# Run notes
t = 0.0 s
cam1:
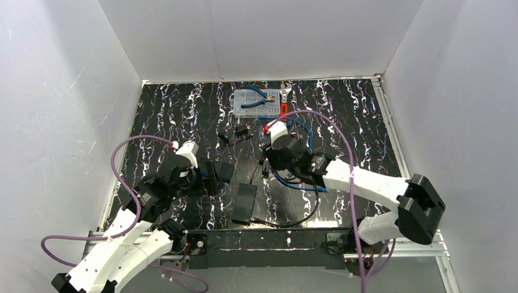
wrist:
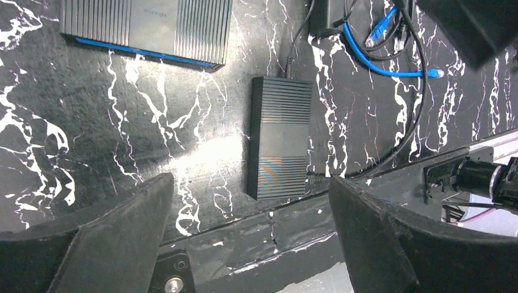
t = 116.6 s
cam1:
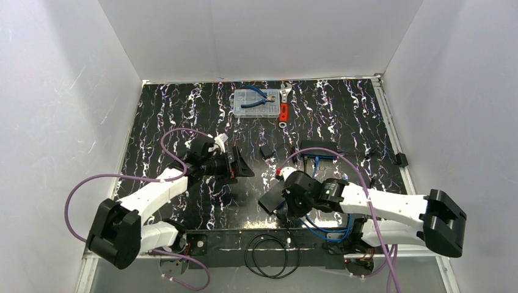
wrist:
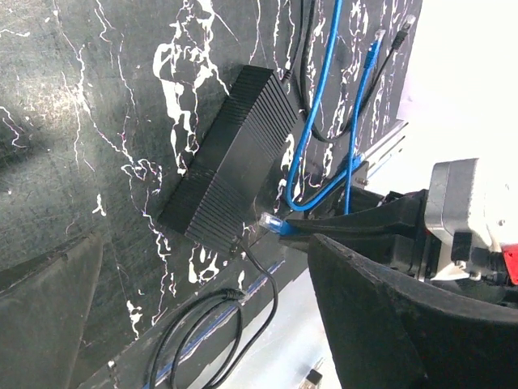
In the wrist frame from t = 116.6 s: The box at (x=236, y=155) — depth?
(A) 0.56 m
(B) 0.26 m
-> (B) 0.26 m
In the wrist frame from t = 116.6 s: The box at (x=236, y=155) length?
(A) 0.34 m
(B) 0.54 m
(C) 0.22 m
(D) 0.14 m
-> (D) 0.14 m
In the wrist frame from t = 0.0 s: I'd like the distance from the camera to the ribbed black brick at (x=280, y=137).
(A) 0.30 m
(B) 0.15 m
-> (A) 0.30 m
